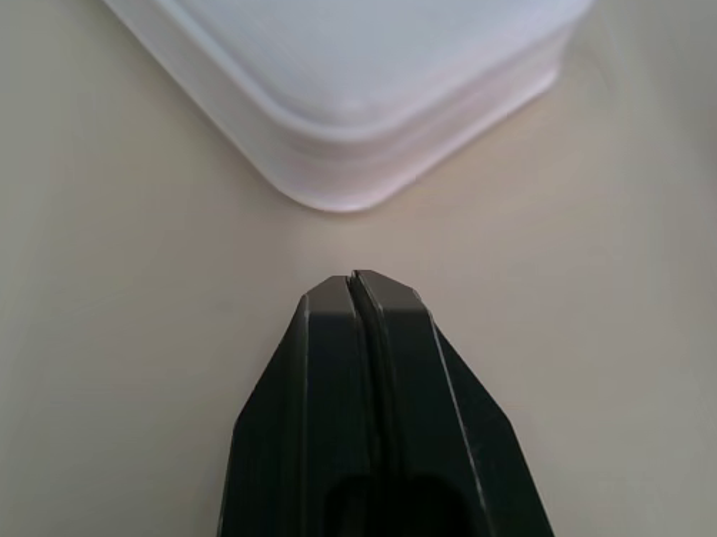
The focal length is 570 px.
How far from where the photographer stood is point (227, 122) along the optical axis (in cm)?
11.4

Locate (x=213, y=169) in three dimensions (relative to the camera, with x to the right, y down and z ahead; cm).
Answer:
(-3.1, -2.1, 11.8)

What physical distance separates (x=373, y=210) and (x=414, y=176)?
0.011 m

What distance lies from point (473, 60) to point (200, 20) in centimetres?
4.9

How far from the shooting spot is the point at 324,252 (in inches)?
4.37

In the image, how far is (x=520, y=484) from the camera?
0.059 meters

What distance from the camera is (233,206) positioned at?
0.115 m

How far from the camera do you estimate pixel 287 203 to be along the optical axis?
0.116m

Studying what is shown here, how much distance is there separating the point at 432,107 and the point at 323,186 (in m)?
0.024

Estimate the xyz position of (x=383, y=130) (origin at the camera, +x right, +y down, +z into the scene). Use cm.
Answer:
(0.4, -2.3, 9.3)

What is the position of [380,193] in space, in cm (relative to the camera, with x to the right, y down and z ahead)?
(0.4, -1.5, 11.3)

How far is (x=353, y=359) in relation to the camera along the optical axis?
6.7 cm

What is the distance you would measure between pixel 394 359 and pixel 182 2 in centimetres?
7.8

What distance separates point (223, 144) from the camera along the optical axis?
0.121 metres

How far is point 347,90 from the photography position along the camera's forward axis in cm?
9.0

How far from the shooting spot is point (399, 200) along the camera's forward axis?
11.8 centimetres
